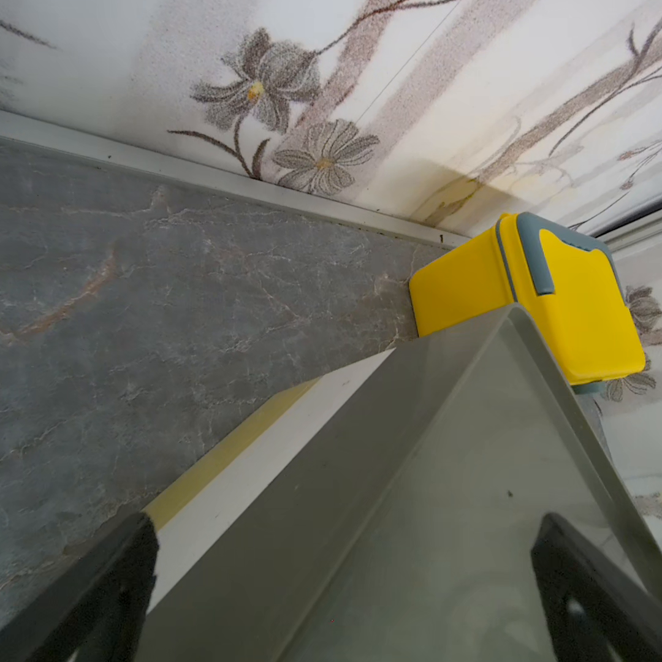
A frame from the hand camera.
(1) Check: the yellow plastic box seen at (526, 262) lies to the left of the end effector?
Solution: no
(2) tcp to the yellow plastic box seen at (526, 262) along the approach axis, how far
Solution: 0.281m
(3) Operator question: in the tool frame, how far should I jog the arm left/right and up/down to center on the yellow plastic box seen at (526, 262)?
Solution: right: 0.165m; down: 0.048m
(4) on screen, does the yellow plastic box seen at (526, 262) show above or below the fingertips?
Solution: above
